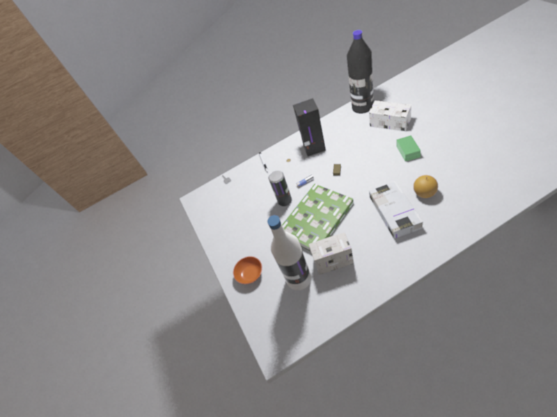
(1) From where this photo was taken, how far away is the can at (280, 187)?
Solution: 114.5 cm.
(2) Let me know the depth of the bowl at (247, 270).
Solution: 110.2 cm.
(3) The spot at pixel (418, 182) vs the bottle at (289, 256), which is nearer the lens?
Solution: The bottle at (289, 256).
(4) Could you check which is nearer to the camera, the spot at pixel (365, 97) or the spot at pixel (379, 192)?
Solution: The spot at pixel (379, 192).
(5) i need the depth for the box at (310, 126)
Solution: 124.0 cm.
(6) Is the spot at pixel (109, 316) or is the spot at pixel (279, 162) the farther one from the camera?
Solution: The spot at pixel (109, 316).
